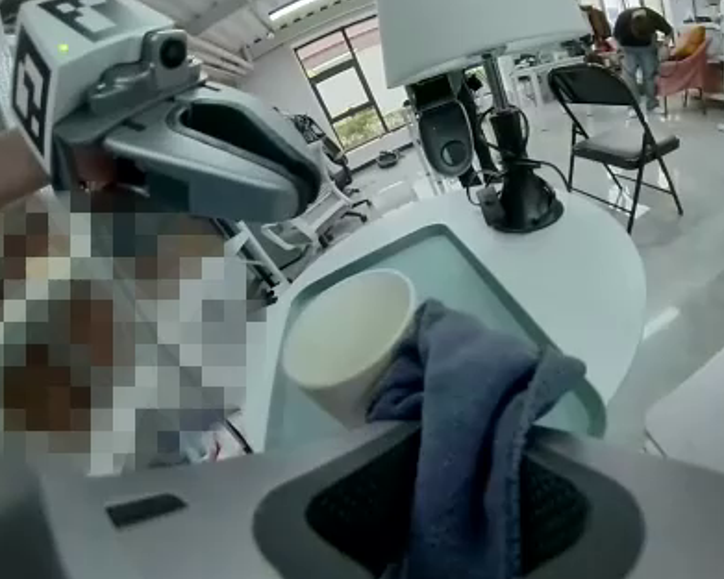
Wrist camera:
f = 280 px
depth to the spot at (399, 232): 17 inches
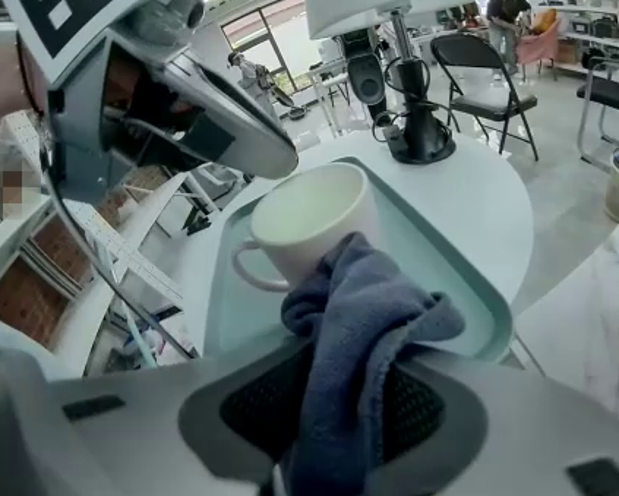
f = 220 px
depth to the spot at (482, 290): 5 inches
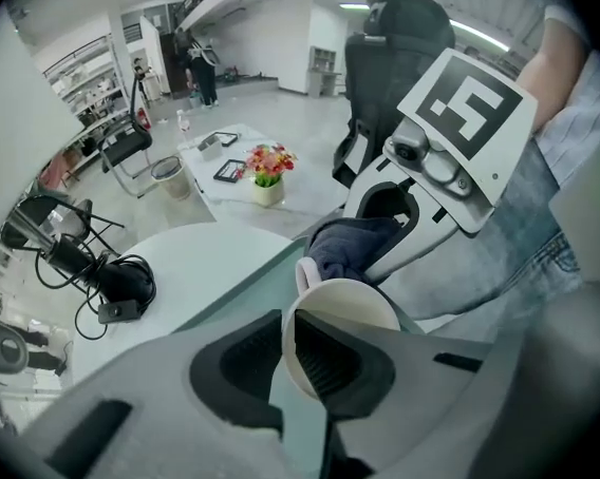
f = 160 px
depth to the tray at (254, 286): 8 inches
